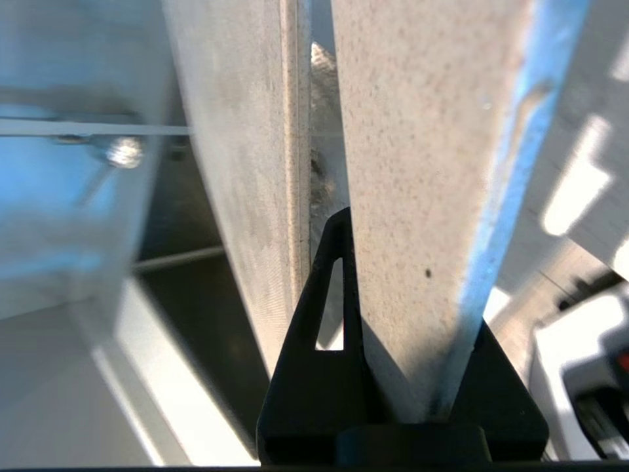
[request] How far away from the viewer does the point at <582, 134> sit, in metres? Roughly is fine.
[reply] 0.26 metres.
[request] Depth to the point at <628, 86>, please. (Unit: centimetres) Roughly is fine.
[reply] 24 centimetres.
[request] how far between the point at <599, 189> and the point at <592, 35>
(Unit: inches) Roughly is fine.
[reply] 4 inches.
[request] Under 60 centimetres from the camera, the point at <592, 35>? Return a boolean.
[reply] True
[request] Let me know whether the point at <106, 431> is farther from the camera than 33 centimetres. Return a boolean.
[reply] True
